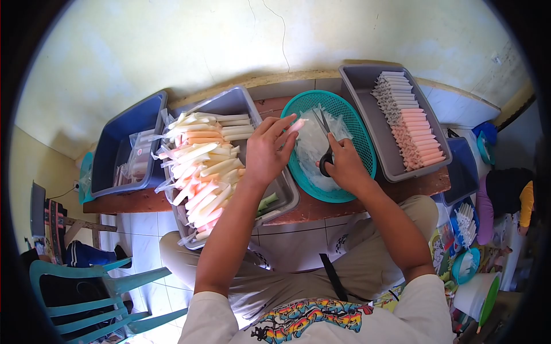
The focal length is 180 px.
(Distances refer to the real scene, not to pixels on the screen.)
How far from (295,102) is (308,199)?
27.5 centimetres

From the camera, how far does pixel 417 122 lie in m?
0.399

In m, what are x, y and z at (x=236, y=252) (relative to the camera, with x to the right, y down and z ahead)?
(-0.078, 0.139, 0.304)

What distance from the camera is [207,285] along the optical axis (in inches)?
10.91

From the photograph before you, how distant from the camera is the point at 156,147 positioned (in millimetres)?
422

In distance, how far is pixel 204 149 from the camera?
1.305 feet

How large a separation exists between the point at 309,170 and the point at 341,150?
5.09 inches

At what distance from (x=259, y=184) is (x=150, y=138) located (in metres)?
0.374

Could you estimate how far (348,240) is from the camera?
58.2 centimetres

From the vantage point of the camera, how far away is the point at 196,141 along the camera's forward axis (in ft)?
1.451

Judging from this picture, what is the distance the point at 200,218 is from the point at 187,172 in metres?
0.114

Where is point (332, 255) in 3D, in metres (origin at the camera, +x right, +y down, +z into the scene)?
(0.223, 0.317, 0.654)

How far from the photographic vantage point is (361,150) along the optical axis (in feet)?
1.468

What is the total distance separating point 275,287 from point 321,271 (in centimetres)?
14.8

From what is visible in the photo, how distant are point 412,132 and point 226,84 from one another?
2.111ft

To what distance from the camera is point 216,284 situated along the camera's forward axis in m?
0.280

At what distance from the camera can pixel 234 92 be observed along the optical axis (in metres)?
0.462

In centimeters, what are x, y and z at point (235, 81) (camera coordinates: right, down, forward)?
(-15.2, -34.8, 55.0)
